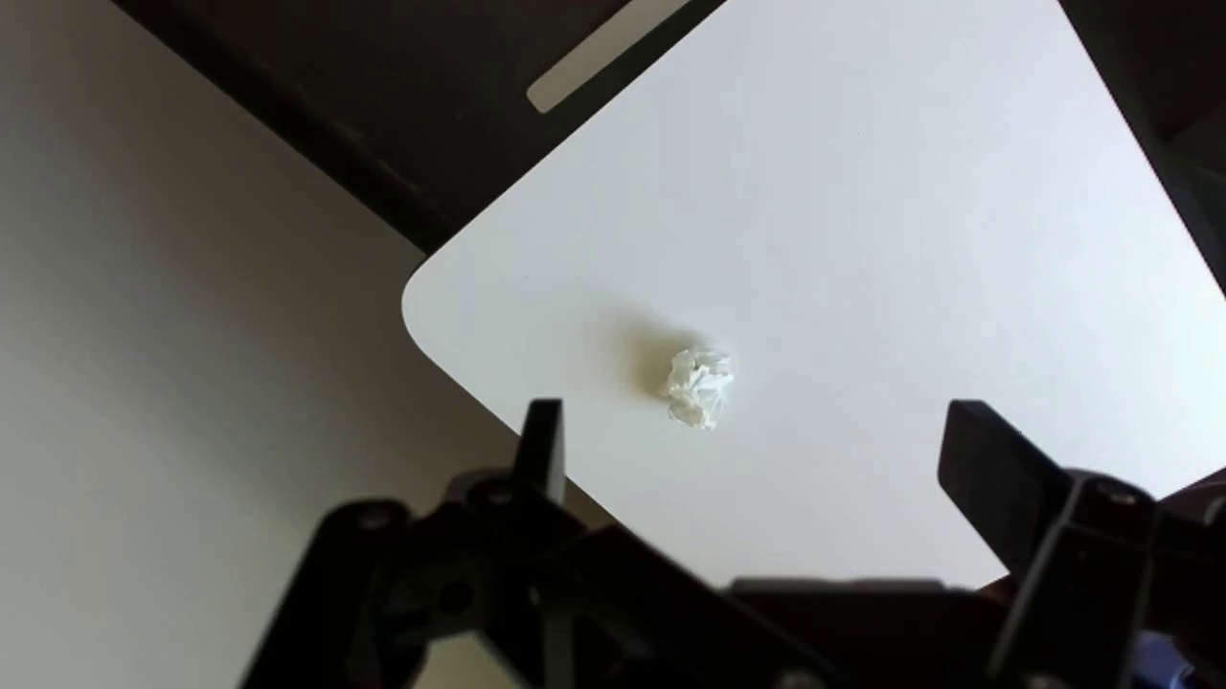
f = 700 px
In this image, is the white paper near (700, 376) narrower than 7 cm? yes
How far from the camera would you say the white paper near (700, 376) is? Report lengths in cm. 39.1
